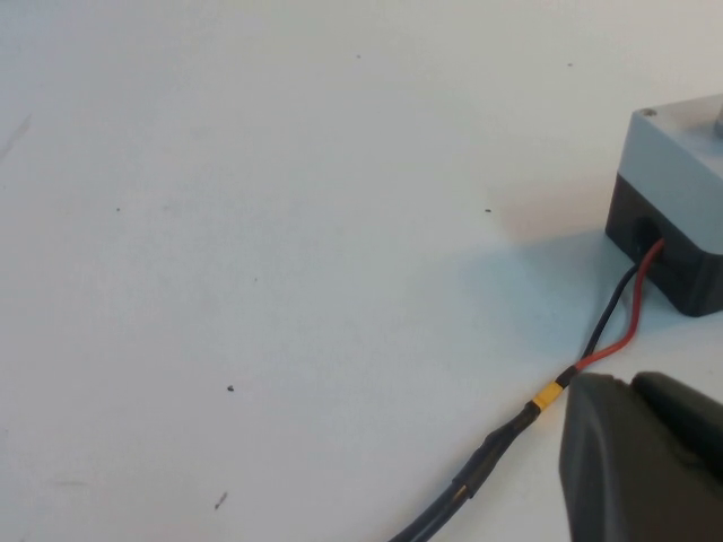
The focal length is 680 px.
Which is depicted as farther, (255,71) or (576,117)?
(255,71)

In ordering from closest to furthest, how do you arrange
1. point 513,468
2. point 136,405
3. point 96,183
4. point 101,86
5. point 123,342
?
point 513,468
point 136,405
point 123,342
point 96,183
point 101,86

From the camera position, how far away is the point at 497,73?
0.504 m

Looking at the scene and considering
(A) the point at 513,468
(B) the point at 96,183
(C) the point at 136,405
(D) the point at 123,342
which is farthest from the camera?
(B) the point at 96,183

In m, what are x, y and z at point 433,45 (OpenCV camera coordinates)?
(0.063, -0.189, 0.553)

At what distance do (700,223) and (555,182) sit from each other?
0.121 meters

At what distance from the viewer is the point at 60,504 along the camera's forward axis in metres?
0.256

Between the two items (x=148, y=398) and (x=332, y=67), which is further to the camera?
(x=332, y=67)

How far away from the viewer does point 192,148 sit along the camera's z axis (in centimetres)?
45.3

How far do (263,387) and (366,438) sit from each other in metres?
0.052

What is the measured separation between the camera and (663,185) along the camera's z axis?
29.5 centimetres

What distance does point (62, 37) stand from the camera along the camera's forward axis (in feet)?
2.033

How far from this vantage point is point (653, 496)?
0.076 m

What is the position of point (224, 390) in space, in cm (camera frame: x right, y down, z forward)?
(-5.5, 4.7, 29.2)

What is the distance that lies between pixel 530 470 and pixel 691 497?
184mm

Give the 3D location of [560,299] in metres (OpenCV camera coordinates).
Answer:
(0.096, 0.009, 0.318)

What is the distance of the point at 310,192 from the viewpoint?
40.3cm

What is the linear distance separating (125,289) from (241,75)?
9.88 inches

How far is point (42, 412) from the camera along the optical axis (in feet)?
0.953

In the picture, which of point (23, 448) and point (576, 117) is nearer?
point (23, 448)

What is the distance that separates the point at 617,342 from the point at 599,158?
0.151 meters

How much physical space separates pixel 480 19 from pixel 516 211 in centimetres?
28.2

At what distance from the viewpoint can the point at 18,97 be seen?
529 millimetres
